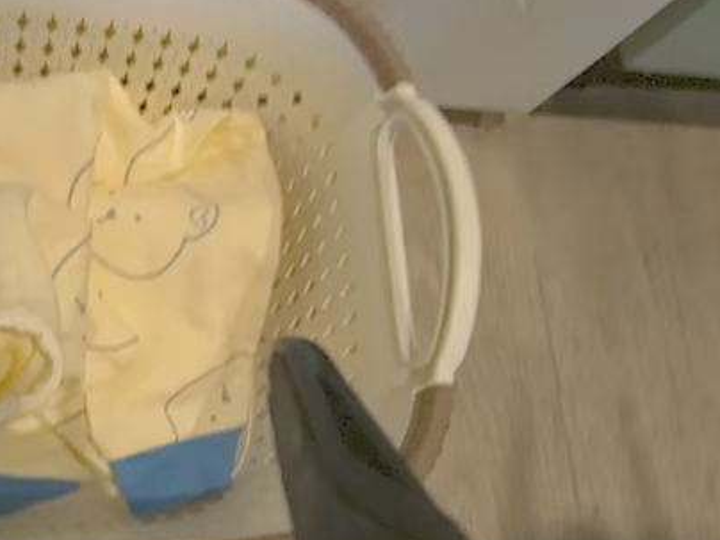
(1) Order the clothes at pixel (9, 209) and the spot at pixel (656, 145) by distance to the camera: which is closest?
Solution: clothes at pixel (9, 209)
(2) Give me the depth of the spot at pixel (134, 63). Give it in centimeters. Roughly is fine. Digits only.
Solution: 37
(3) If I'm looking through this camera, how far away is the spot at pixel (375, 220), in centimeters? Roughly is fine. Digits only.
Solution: 35
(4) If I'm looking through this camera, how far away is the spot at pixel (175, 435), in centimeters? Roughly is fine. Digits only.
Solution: 38
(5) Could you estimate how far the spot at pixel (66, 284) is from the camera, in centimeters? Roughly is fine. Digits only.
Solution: 32
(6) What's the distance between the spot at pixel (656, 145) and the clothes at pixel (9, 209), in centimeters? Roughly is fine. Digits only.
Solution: 43
